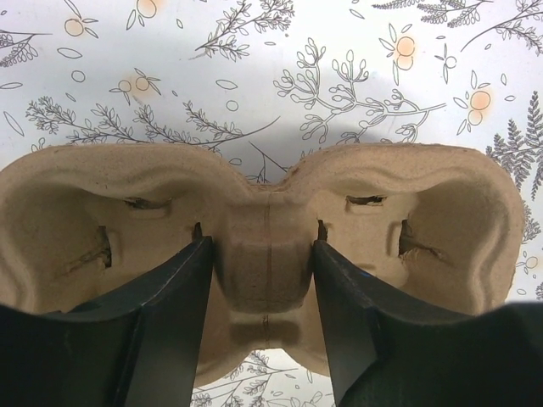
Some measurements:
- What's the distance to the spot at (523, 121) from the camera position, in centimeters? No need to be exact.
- It's about 20 centimeters away.
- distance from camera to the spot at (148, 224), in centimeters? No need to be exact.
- The spot at (148, 224) sits about 16 centimeters away.
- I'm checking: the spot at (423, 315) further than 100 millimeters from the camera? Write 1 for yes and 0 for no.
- 0
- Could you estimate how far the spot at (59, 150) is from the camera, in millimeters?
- 119 millimeters or so.
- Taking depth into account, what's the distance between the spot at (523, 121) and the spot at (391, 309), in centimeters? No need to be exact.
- 20 centimeters or so.
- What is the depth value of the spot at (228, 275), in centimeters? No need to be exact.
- 13 centimeters, roughly.
